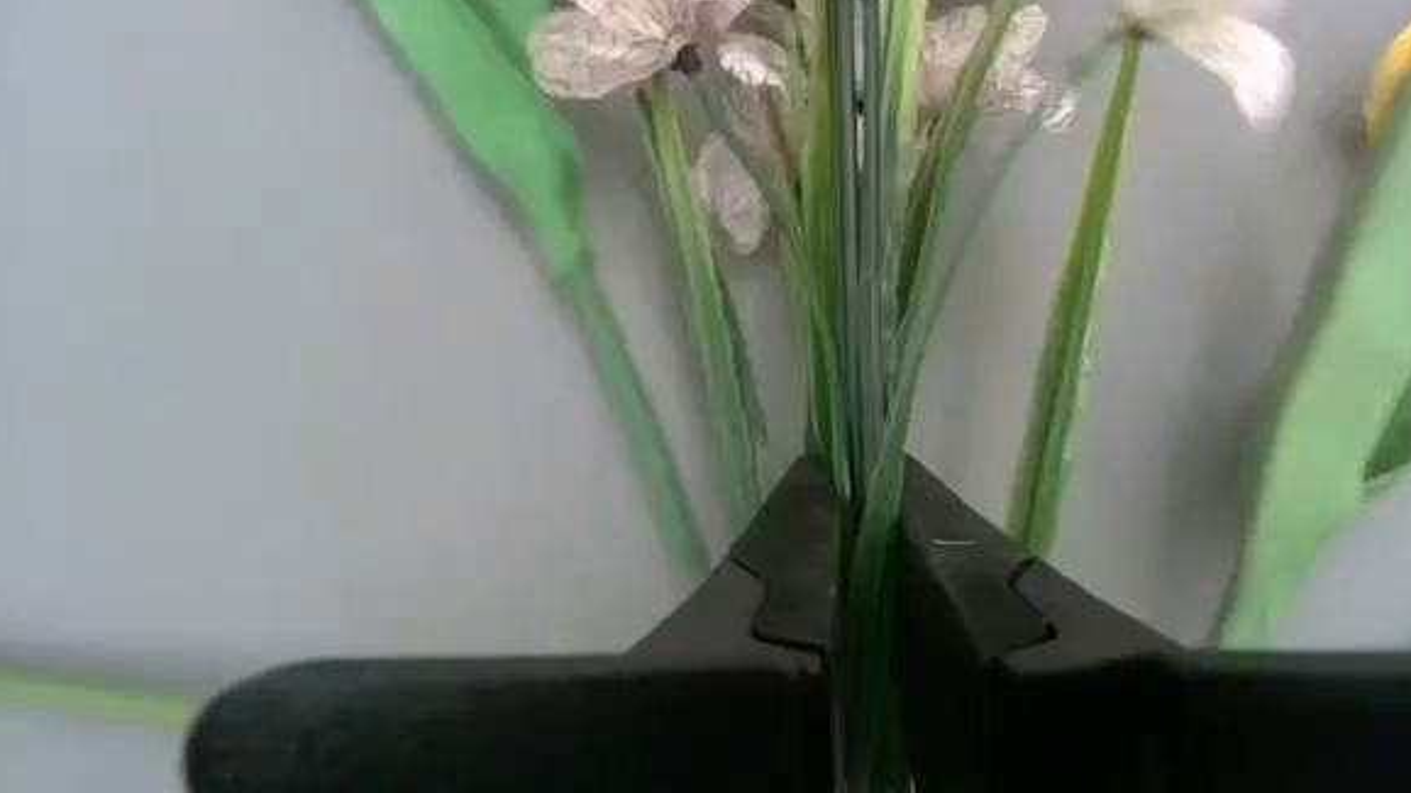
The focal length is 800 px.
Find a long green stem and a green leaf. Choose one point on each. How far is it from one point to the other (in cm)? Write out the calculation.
Long green stem: pixel (1070, 320), depth ≈ 14.1 cm
Green leaf: pixel (1351, 362), depth ≈ 12.7 cm
Offset across the image ≈ 4.1 cm
Depth offset = 14.1 - 12.7 = 1.4 cm
Straight-line distance = √(offset across the image² + depth offset²) = √(4.1² + 1.4²) = 4.3 cm
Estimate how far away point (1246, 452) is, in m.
0.136
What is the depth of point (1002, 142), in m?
0.149
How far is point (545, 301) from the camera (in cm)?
13.5
